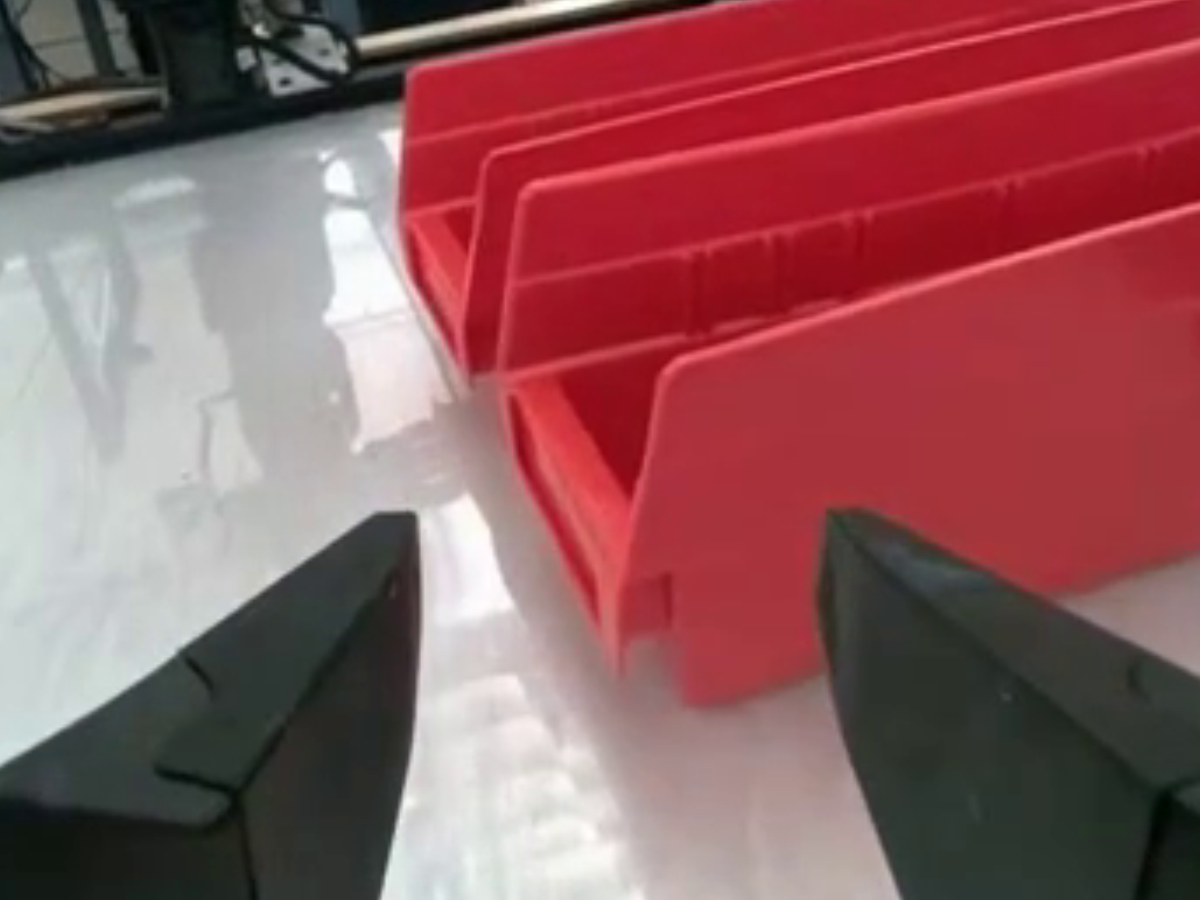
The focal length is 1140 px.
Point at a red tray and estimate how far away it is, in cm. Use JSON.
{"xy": [1089, 316], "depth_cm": 23.5}
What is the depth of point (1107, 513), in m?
0.270
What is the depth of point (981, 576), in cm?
8.9
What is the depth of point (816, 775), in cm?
23.8
